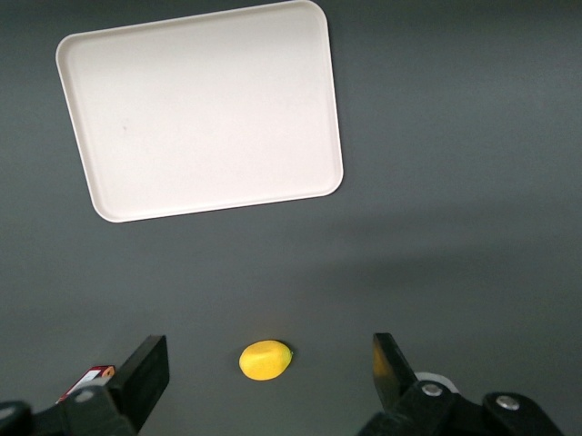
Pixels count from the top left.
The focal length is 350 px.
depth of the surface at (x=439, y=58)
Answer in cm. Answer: That's 48.2 cm.
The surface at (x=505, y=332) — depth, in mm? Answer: Close to 567 mm.
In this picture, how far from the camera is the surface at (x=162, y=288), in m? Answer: 0.570 m from the camera.
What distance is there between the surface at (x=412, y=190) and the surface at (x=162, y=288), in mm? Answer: 421 mm
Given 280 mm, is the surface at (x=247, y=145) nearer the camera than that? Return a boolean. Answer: false
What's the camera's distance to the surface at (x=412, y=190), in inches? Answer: It's 20.6 in away.
